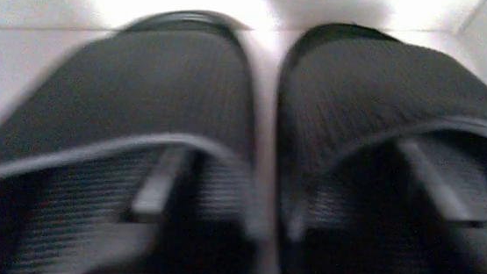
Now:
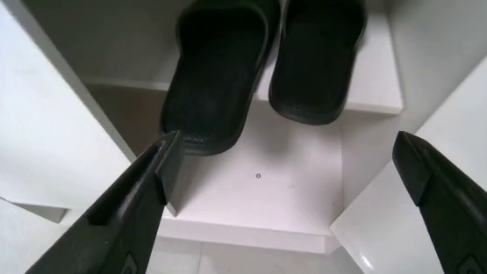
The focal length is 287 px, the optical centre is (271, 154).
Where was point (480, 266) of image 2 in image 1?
on the gripper
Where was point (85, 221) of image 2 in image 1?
on the gripper
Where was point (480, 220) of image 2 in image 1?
on the gripper
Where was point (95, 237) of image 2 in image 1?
on the gripper
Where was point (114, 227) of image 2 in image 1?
on the gripper
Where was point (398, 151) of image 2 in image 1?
on the gripper
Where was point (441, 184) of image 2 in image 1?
on the gripper
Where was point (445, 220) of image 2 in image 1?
on the gripper
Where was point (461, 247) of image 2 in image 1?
on the gripper
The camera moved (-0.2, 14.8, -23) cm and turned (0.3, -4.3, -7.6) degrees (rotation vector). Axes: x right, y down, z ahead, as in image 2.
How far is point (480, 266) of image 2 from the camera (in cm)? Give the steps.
Same point in image 1: it moves with the camera, so can't triangulate
Estimated depth ≈ 7.4 cm
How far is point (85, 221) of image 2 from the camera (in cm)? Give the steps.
Same point in image 1: it moves with the camera, so can't triangulate
Estimated depth ≈ 7.4 cm
